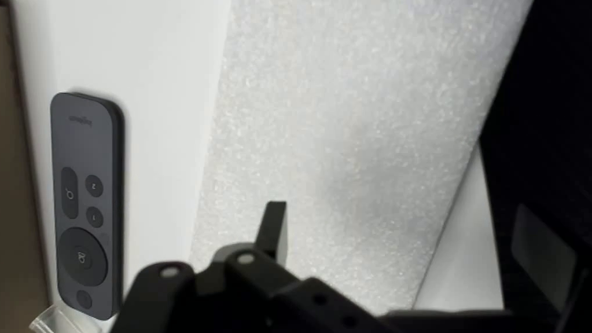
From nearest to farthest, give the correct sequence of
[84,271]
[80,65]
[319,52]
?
[319,52]
[80,65]
[84,271]

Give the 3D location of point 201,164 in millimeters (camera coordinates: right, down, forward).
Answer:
(-50, -1, 229)

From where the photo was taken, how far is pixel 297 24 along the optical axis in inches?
7.40

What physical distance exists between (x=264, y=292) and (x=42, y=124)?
23.2 cm

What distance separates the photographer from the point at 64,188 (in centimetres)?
26.1

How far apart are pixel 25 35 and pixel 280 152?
0.172m

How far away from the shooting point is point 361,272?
205mm

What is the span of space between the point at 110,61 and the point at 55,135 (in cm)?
5.7

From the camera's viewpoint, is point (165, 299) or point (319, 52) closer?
point (165, 299)

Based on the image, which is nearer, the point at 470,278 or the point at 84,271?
the point at 470,278

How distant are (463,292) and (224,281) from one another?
127mm

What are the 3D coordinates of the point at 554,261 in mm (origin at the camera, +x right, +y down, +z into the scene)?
(81, 30, 128)

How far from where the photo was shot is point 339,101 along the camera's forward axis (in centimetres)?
18.9

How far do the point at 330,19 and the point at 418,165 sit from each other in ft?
0.241

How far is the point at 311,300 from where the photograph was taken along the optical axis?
9.1 cm

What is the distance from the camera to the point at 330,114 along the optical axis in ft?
0.629

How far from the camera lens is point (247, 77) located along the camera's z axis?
0.670 feet

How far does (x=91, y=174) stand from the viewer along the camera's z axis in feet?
0.817

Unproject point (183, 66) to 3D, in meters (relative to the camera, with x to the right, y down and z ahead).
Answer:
(-0.057, -0.050, 0.219)

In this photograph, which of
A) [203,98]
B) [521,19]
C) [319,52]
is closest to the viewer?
[521,19]

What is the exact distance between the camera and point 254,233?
0.224 metres

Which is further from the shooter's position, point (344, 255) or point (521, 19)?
point (344, 255)

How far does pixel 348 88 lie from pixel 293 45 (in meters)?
0.032
